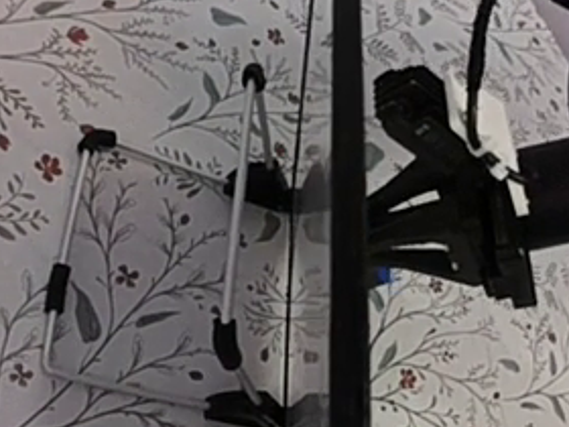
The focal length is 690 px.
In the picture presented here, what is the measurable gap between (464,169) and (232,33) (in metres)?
0.269

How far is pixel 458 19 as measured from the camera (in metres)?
0.731

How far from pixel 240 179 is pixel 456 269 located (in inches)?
6.23

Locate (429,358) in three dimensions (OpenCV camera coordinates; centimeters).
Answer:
(10.5, 10.6, 48.9)

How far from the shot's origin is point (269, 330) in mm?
428

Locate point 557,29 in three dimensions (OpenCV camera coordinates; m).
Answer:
(0.377, -0.258, 0.890)

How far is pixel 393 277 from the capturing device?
0.505 m

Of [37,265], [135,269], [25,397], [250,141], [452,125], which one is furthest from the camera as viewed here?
[250,141]

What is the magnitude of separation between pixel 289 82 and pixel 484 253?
250 millimetres

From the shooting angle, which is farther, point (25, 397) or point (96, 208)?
point (96, 208)

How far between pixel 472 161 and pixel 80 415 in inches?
9.21

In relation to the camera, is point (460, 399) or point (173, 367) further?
point (460, 399)

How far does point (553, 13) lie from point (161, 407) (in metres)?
0.779

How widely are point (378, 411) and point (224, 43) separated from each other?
29.1 cm

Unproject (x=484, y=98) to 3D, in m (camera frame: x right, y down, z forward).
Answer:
(0.095, -0.055, 0.317)

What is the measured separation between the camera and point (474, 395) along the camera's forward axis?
0.497 metres

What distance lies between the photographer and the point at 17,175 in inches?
14.90

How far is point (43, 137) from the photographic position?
0.398 meters

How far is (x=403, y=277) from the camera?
1.678 ft

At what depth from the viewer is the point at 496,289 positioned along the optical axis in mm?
354

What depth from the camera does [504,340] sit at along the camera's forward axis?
54.1 cm

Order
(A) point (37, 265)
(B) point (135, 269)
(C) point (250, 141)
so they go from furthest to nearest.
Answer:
(C) point (250, 141), (B) point (135, 269), (A) point (37, 265)

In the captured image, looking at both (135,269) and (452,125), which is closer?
(452,125)
